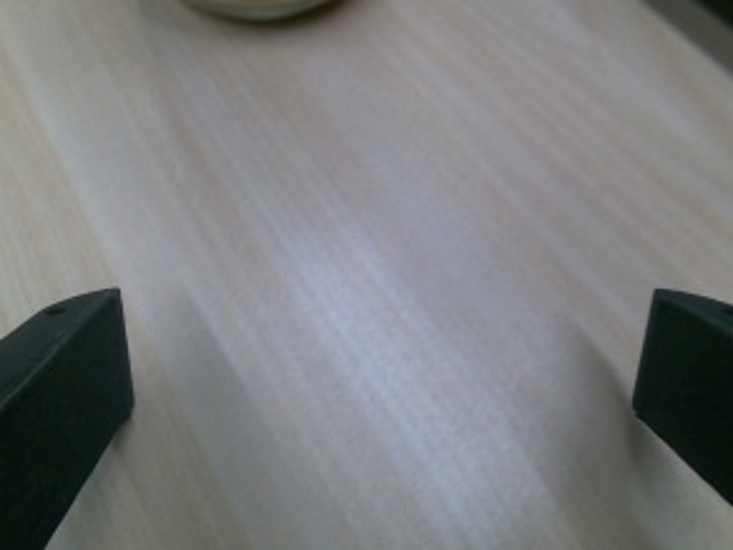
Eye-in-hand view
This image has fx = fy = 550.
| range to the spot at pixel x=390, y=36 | 19 cm |
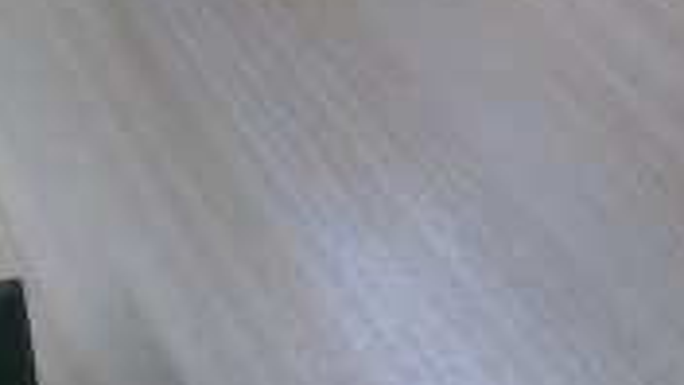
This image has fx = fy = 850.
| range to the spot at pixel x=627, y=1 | 18 cm |
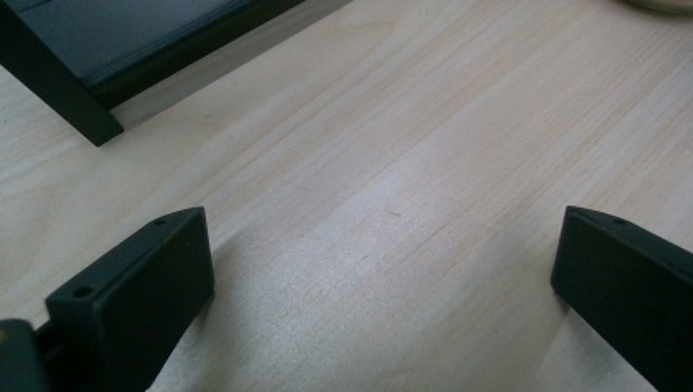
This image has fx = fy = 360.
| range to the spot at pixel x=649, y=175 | 15 cm |
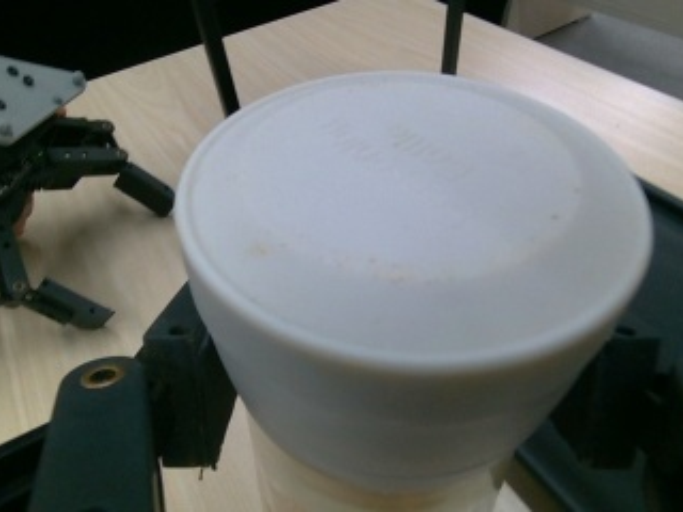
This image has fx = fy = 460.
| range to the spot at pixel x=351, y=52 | 45 cm |
